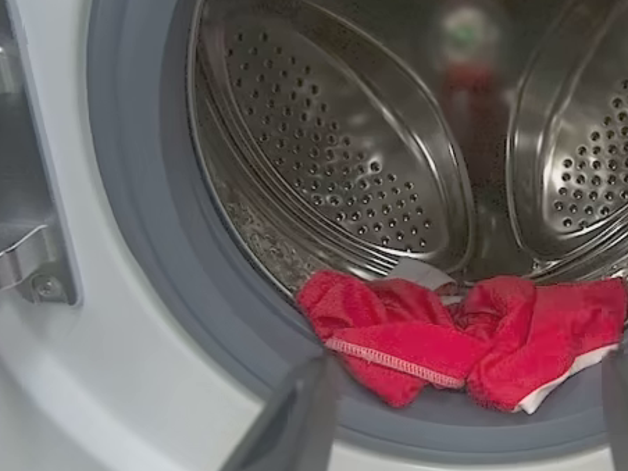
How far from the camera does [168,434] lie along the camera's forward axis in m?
0.38

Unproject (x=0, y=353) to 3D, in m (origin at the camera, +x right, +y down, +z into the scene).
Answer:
(-0.147, 0.058, 0.357)

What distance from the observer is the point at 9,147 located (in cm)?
31.4

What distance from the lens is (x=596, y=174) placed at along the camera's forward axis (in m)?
0.63

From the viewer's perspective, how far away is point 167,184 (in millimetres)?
323

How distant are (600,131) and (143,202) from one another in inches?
17.81

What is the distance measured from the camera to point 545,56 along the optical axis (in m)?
0.59

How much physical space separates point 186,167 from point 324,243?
382 millimetres

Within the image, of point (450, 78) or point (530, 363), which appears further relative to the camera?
point (450, 78)

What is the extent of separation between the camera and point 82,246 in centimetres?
34.2

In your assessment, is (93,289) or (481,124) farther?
(481,124)

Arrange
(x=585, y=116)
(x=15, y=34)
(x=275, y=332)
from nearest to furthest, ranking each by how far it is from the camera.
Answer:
(x=15, y=34)
(x=275, y=332)
(x=585, y=116)

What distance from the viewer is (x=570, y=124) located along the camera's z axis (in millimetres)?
611

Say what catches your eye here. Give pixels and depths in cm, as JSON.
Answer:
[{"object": "drum", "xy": [482, 54], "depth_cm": 61.7}]

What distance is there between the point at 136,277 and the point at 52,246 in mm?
38

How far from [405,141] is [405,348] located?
330 millimetres

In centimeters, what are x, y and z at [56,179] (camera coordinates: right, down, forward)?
(-10.9, -2.3, 32.9)

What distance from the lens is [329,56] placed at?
65.4 centimetres
